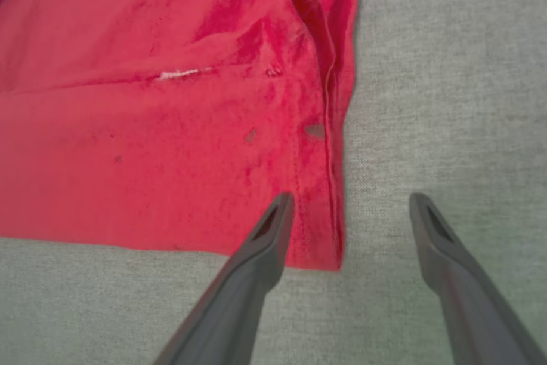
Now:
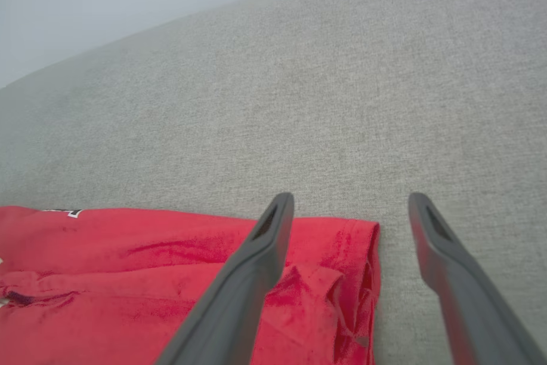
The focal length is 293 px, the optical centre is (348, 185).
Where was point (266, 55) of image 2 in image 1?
out of view
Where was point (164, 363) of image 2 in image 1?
on the gripper
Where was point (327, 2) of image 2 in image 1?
out of view
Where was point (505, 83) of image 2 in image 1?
out of view
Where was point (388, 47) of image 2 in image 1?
out of view
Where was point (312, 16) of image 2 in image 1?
out of view
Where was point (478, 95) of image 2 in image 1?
out of view
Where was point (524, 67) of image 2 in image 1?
out of view
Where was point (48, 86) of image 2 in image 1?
out of view
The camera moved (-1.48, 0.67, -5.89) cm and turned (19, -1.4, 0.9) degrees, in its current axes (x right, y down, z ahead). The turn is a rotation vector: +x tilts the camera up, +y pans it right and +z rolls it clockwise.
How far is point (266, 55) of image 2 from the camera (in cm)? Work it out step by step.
Same point in image 1: out of view, so can't triangulate
Depth by eye: about 29.0 cm
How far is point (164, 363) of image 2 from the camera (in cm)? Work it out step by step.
Same point in image 1: it moves with the camera, so can't triangulate
Depth by eye: about 5.5 cm
